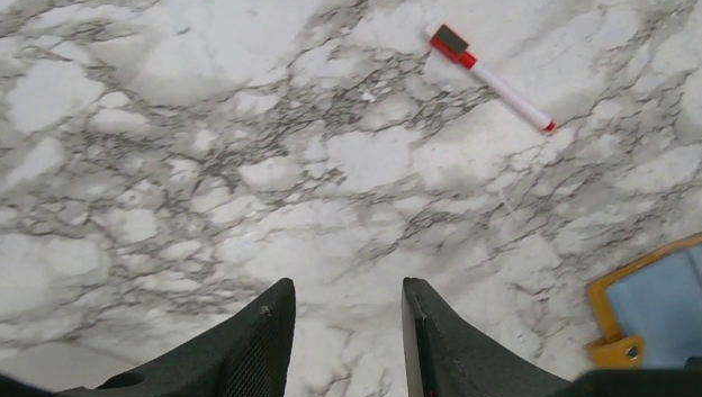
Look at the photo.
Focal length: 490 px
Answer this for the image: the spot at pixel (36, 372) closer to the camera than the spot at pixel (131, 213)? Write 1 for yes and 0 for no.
1
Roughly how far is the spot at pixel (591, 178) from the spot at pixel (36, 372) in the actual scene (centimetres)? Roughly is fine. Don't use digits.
thirty-seven centimetres
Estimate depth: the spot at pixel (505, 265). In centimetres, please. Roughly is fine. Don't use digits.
thirty-three centimetres
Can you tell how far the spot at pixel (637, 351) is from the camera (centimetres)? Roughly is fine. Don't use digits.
thirty-two centimetres
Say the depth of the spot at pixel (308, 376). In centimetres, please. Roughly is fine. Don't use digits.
thirty-two centimetres
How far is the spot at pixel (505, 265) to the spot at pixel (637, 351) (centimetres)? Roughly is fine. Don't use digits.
eleven centimetres
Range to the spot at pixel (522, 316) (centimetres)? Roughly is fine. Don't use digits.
thirty-three centimetres
